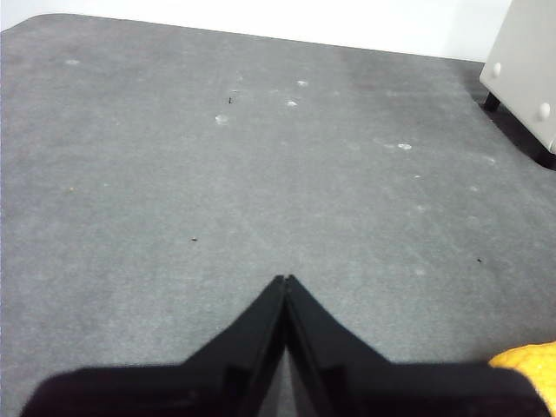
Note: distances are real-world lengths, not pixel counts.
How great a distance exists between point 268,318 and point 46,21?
724 mm

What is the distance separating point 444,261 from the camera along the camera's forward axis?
1.002ft

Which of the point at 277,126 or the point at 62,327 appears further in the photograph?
the point at 277,126

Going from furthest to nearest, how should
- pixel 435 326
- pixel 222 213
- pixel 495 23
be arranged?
pixel 495 23
pixel 222 213
pixel 435 326

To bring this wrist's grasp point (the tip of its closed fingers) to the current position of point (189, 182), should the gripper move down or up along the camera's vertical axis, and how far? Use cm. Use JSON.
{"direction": "up", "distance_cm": 5.3}

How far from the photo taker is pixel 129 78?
49.6 cm

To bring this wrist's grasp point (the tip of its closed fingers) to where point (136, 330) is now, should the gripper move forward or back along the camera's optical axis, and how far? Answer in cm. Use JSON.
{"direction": "forward", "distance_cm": 10.8}

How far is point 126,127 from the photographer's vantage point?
0.40 metres

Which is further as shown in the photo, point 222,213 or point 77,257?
point 222,213

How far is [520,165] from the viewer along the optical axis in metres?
0.44

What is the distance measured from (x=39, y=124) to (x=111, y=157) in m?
0.10

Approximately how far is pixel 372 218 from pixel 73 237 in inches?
9.11

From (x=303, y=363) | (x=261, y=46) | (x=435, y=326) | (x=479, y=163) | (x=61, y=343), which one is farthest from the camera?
(x=261, y=46)

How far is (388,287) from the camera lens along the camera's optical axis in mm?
278

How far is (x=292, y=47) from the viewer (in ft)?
2.21

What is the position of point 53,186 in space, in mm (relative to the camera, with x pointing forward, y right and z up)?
(321, -187, 18)

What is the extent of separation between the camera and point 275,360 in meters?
0.10

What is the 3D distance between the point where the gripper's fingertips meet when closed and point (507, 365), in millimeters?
152

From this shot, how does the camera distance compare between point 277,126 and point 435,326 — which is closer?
point 435,326

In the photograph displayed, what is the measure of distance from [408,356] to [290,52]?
0.54 meters

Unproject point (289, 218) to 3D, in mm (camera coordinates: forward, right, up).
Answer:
(324, 4, -8)

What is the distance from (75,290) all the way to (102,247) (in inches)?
1.52

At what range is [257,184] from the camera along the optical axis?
14.01 inches

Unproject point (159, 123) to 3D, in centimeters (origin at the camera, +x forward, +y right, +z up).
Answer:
(41.9, -13.3, 9.0)

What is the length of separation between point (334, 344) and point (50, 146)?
36.7 centimetres

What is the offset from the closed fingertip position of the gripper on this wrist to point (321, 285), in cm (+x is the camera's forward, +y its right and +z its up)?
(15.0, 2.5, -2.3)

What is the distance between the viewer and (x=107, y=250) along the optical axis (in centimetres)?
27.5
